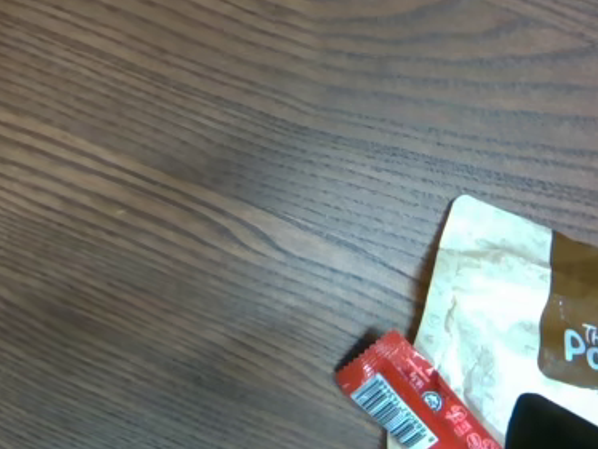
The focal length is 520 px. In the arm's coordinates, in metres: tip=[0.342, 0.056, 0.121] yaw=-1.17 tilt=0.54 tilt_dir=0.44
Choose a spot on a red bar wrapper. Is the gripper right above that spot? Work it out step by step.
Red bar wrapper: at (392, 382)
Where the gripper would land: (229, 342)
Offset right in the picture ≈ 0.066 m
Offset up in the picture ≈ -0.014 m
Picture right, in the arm's axes = (cos(yaw), sin(yaw)) = (cos(-1.17), sin(-1.17)) = (0.390, -0.921)
Picture up, in the arm's axes = (-sin(yaw), cos(yaw)) = (0.921, 0.390)
Move = offset right × picture right + offset up × picture up = 0.066 × (0.390, -0.921) + (-0.014) × (0.921, 0.390) = (0.013, -0.066) m
Target = tip + move = (0.342, 0.056) + (0.013, -0.066) = (0.355, -0.010) m
Length of the move = √(0.013² + (-0.066)²) = 0.067 m
Lined up (within 0.02 m)? 0.067 ≥ 0.02, so no
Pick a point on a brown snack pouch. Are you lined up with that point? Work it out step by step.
Brown snack pouch: at (566, 320)
Where the gripper would land: (229, 342)
Offset right in the picture ≈ 0.134 m
Offset up in the picture ≈ 0.012 m
Picture right, in the arm's axes = (cos(yaw), sin(yaw)) = (cos(-1.17), sin(-1.17)) = (0.390, -0.921)
Picture up, in the arm's axes = (-sin(yaw), cos(yaw)) = (0.921, 0.390)
Move = offset right × picture right + offset up × picture up = 0.134 × (0.390, -0.921) + 0.012 × (0.921, 0.390) = (0.063, -0.119) m
Target = tip + move = (0.342, 0.056) + (0.063, -0.119) = (0.405, -0.063) m
Length of the move = √(0.063² + (-0.119)²) = 0.135 m
Lined up (within 0.02 m)? 0.135 ≥ 0.02, so no
